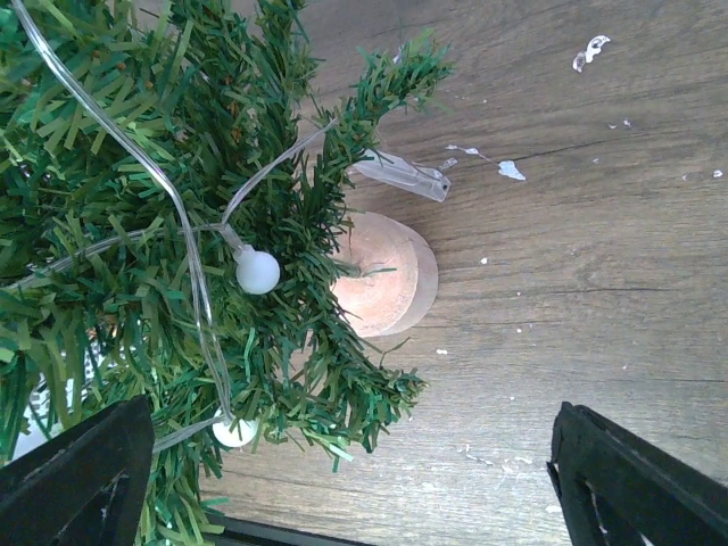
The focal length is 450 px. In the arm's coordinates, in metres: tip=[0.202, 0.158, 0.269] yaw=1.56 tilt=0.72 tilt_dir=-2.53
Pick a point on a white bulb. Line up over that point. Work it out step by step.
White bulb: pixel (258, 270)
Spot straight below the gripper: (530, 360)
Error right in the picture ≈ -0.060 m
Error up in the picture ≈ 0.043 m
Picture right, in the arm's axes = (cos(yaw), sin(yaw)) = (cos(1.56), sin(1.56)) = (0.011, 1.000)
Picture up, in the arm's axes = (-sin(yaw), cos(yaw)) = (-1.000, 0.011)
Move = error right × picture right + error up × picture up = -0.060 × (0.011, 1.000) + 0.043 × (-1.000, 0.011) = (-0.044, -0.060) m
New position = tip + move = (0.202, 0.158) + (-0.044, -0.060) = (0.158, 0.098) m
Length of the move = √((-0.044)² + (-0.060)²) = 0.074 m
Lined up already (within 0.02 m)? 0.074 ≥ 0.02, so no
